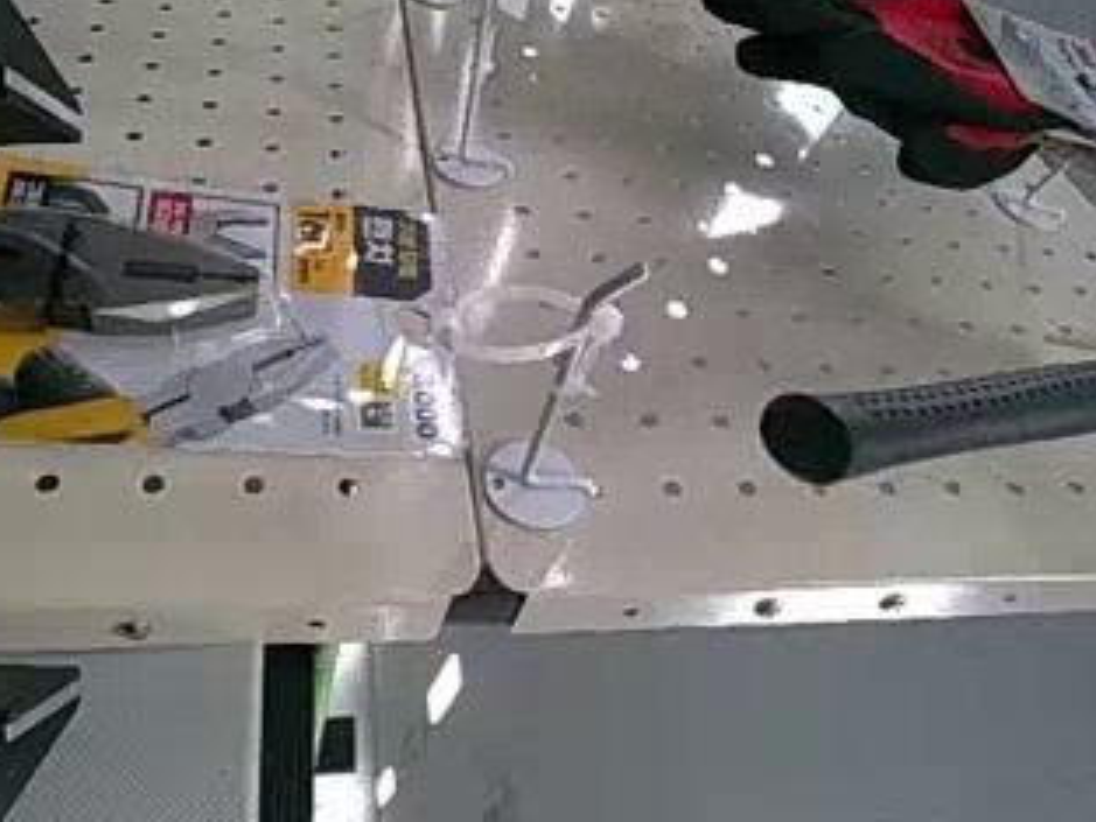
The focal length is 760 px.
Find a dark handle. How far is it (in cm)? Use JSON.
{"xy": [842, 435], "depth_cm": 15.1}
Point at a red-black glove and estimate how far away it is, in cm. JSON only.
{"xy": [880, 43], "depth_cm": 28.6}
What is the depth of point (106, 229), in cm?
15.5
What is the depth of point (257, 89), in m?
0.360
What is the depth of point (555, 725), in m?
0.812
